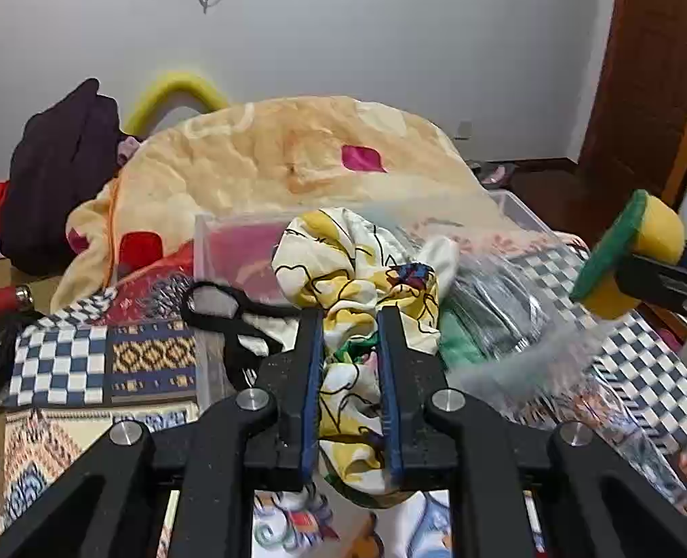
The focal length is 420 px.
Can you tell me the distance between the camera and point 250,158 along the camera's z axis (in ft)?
2.442

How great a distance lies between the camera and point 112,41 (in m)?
1.119

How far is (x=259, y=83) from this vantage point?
1411 millimetres

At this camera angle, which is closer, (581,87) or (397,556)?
(397,556)

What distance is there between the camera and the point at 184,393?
0.841ft

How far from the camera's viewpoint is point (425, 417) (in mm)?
78

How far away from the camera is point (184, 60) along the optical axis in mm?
1261

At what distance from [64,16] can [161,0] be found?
1.225 ft

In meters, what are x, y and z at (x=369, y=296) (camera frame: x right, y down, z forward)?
(0.009, 0.006, 0.136)

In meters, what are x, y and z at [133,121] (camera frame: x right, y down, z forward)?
(-0.777, -0.547, 1.307)

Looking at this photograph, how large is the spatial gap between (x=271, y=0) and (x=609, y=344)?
57.77 inches

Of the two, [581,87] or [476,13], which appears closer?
[476,13]

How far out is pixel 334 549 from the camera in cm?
18.9

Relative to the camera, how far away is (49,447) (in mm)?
204

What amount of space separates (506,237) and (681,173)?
1215 millimetres

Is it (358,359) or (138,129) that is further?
(138,129)

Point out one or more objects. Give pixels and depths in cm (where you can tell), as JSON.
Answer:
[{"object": "wooden door", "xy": [664, 14], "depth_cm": 126.7}, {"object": "peach blanket", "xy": [298, 156], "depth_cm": 75.1}, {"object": "clear plastic bin", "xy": [236, 231]}, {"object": "yellow-and-white printed cloth", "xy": [352, 271], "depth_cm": 14.0}]

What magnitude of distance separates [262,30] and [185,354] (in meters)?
1.386
